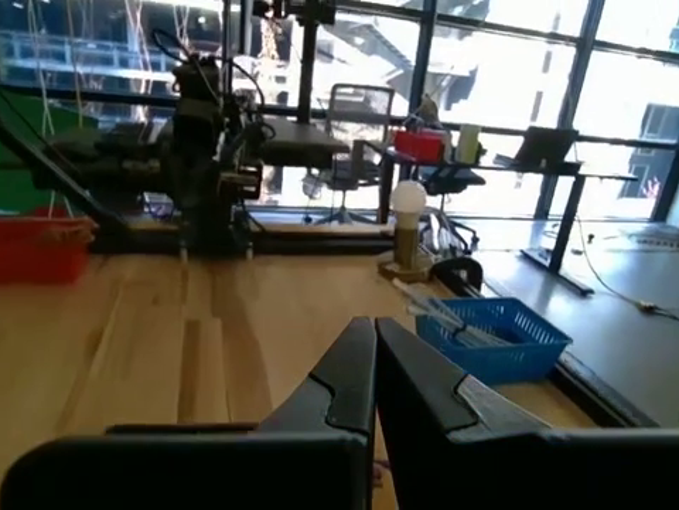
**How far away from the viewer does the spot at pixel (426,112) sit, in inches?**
approximately 115.4 inches

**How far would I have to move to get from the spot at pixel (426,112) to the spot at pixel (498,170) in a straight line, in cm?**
approximately 61.0 centimetres

